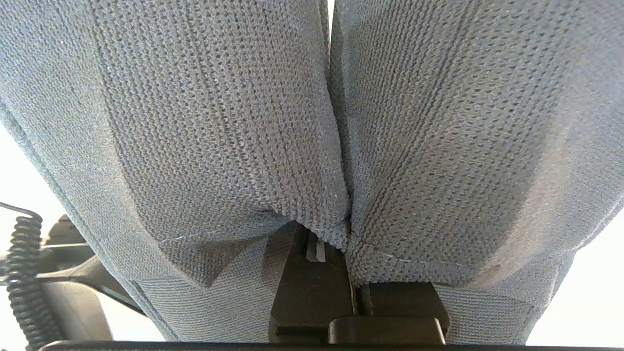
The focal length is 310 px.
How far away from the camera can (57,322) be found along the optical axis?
0.964 feet

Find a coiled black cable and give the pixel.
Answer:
[24,282]

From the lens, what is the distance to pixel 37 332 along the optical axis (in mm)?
280

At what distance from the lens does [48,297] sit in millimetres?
288

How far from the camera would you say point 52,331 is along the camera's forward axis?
289 millimetres
